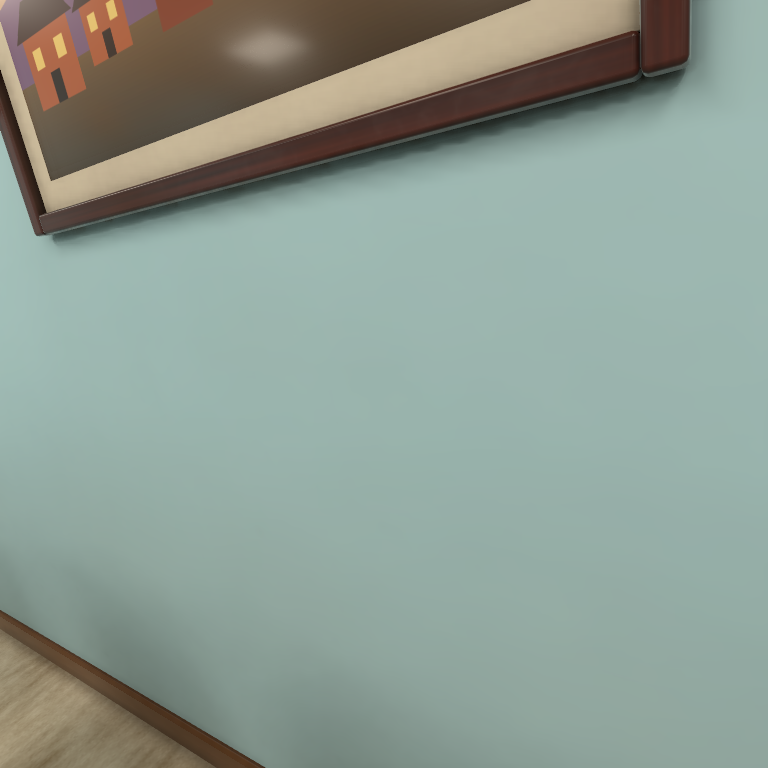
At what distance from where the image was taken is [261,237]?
2.389ft

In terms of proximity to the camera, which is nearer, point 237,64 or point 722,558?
point 722,558

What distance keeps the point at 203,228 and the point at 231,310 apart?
127mm

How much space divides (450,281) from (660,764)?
26.23 inches

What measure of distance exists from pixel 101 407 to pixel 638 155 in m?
1.09

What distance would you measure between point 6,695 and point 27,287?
4.923 ft

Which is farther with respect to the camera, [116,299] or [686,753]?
[116,299]

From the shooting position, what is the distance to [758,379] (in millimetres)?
472

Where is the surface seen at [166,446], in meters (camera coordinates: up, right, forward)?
(-0.124, -0.432, 1.033)

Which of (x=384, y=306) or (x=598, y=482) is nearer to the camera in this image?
(x=598, y=482)

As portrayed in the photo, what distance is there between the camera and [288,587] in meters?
0.97

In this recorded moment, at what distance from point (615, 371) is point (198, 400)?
69.3 cm

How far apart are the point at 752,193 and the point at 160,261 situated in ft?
2.63

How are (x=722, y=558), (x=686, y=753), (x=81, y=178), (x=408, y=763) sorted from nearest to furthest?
(x=722, y=558), (x=686, y=753), (x=81, y=178), (x=408, y=763)

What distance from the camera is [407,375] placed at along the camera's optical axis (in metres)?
0.67

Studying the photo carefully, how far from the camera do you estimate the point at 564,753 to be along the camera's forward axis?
29.22 inches

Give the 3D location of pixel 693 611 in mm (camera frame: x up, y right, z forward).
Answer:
(-252, 342, 575)

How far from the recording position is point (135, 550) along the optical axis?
125.7cm

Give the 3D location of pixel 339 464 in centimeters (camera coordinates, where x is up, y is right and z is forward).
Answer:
(-12.3, -6.8, 79.3)

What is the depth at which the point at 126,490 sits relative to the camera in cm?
118.1

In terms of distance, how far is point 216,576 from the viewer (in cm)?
109.4

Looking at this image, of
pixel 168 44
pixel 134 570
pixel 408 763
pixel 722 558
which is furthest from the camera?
pixel 134 570

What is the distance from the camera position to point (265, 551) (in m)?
0.97
